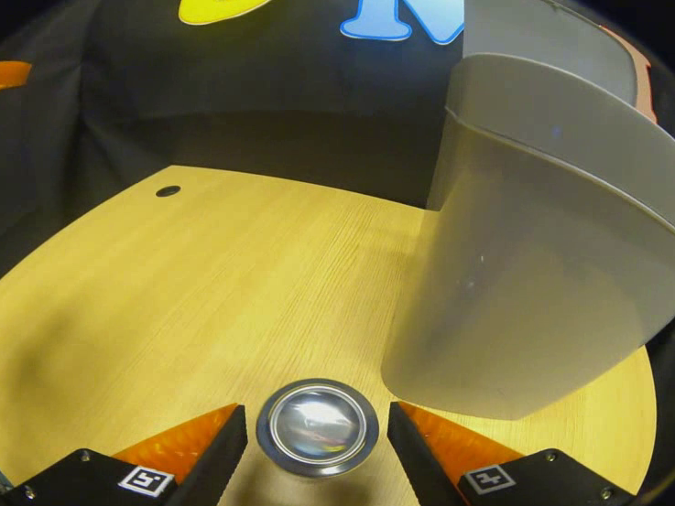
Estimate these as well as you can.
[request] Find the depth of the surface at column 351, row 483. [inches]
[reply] The camera is 6.3 inches from the surface at column 351, row 483.
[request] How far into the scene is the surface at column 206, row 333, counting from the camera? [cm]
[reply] Somewhere near 26.6 centimetres.
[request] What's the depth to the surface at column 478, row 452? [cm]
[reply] Maybe 8.3 centimetres.
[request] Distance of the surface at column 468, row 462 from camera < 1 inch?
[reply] no
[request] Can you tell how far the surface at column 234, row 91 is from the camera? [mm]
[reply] Approximately 465 millimetres.
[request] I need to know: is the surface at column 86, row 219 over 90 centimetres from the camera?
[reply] no
